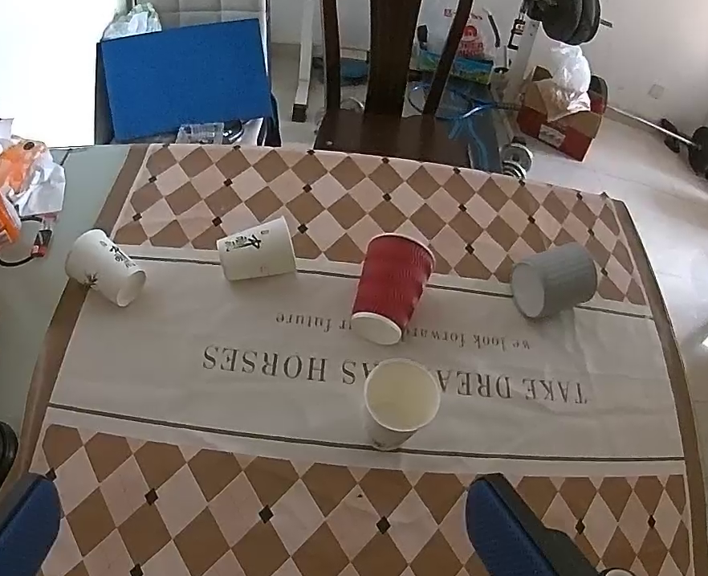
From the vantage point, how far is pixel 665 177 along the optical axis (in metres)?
2.32

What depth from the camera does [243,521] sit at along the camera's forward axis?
447 millimetres

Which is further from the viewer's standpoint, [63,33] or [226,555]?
[63,33]

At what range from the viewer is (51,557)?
381 millimetres

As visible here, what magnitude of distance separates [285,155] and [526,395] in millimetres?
515

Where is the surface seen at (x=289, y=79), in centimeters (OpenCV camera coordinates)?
(-27.9, -102.4, 225.1)

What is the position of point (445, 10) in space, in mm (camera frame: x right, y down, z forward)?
(454, -1225, 1923)

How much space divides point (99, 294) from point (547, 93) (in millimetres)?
2134

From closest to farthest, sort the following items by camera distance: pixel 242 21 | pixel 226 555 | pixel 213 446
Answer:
pixel 226 555
pixel 213 446
pixel 242 21

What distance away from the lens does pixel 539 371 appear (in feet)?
1.99

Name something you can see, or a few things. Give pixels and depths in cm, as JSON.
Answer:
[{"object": "grey cup", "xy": [552, 278], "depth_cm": 59.9}, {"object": "red ribbed cup", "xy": [390, 286], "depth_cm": 56.3}, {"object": "dark wooden chair", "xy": [390, 51], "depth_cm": 131.4}, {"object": "white printed cup", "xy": [258, 260], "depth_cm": 58.8}]

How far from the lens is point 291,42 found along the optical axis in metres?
2.34

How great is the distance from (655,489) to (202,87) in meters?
1.32

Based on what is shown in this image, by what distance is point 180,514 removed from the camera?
1.443 feet

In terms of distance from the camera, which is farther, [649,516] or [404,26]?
[404,26]

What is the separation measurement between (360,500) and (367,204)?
428mm

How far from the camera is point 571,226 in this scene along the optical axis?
0.78 metres

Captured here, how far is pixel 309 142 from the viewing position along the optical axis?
1.96m
